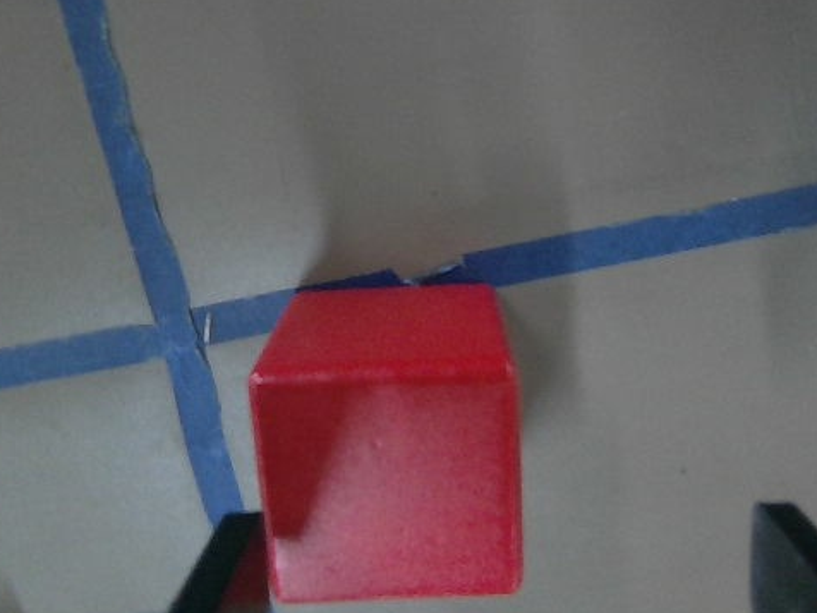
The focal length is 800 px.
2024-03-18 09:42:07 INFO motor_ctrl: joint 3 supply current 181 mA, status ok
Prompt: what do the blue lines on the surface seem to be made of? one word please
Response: tape

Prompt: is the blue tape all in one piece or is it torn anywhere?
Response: torn in places

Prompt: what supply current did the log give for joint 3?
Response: 181 mA

Prompt: gripper to the red block at (392, 452): go left or go right?
Response: Relative to the end effector, the red block at (392, 452) falls on the left.

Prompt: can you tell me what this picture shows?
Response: a shiny red block sits on a plain greyish-beige surface marked with crossing strips of blue tape, with dark gripper tips at the bottom edge.

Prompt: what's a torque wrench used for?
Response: it's used to tighten bolts or nuts to a specific torque.

